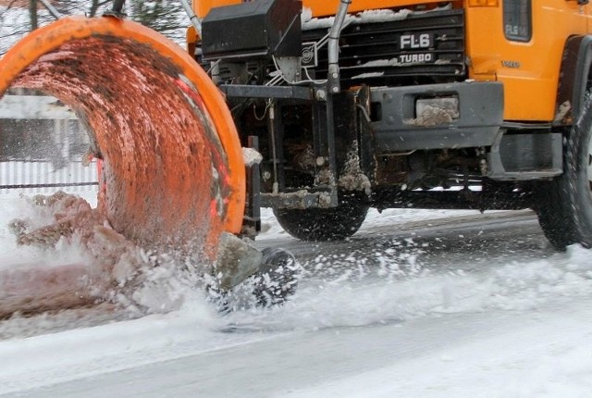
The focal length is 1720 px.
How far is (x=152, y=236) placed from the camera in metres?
8.92

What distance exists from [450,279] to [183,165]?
89.8 inches

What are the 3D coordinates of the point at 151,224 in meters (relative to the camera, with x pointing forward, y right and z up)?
(9.02, -0.76, -0.13)

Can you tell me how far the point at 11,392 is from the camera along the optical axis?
6.01 meters

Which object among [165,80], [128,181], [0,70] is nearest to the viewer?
[0,70]

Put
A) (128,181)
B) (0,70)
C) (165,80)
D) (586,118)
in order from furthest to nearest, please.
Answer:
(586,118) → (128,181) → (165,80) → (0,70)

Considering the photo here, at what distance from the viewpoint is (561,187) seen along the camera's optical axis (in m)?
11.2

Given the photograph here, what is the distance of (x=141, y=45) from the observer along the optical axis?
704 cm

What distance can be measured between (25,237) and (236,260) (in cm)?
219

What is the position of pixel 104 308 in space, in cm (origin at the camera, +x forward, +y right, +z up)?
(816, -91, -52)

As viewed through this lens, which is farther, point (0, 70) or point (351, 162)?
point (351, 162)

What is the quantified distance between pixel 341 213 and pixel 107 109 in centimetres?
507

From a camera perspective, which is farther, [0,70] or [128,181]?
[128,181]

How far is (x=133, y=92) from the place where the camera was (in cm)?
816

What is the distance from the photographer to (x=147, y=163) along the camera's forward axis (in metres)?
9.09

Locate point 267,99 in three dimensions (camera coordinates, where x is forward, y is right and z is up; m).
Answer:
(8.73, -0.14, 0.50)

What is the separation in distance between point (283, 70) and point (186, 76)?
212 cm

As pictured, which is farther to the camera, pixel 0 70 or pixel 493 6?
pixel 493 6

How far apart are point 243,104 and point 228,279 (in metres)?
1.73

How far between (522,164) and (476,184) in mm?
808

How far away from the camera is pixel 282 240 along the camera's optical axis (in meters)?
15.0

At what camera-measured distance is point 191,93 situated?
740 centimetres

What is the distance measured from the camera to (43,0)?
9812 mm
